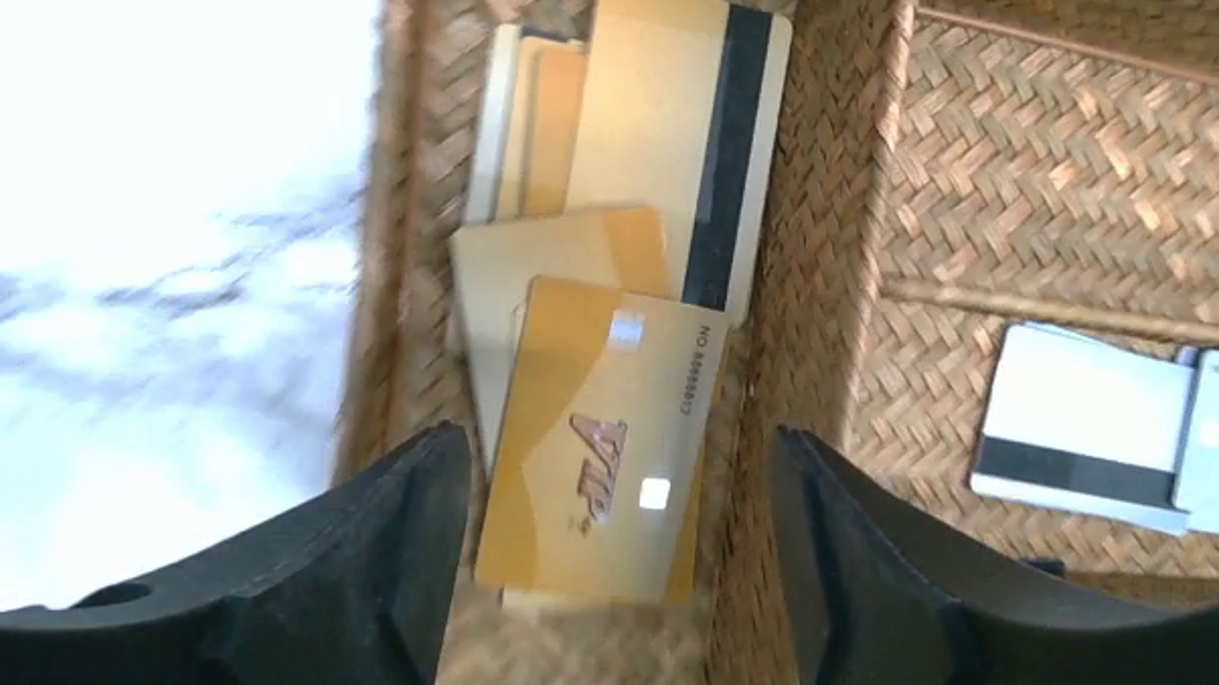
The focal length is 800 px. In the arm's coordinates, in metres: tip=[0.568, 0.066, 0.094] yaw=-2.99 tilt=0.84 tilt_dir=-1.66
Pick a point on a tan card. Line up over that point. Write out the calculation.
Tan card: pixel (614, 375)
Spot straight below the gripper: (568, 405)
Offset right in the image ≈ 0.012 m
Offset up in the image ≈ 0.007 m
Image right, in the arm's axes = (cos(yaw), sin(yaw)) = (cos(-2.99), sin(-2.99)) = (-0.989, -0.151)
Image up, in the arm's axes = (-sin(yaw), cos(yaw)) = (0.151, -0.989)
Move = offset right × image right + offset up × image up = 0.012 × (-0.989, -0.151) + 0.007 × (0.151, -0.989) = (-0.011, -0.009) m
Goal = tip + move = (0.568, 0.066) + (-0.011, -0.009) = (0.557, 0.057) m
Length of the move = √((-0.011)² + (-0.009)²) = 0.014 m
Lined up to begin with (within 0.02 m)? 0.014 < 0.02, so yes
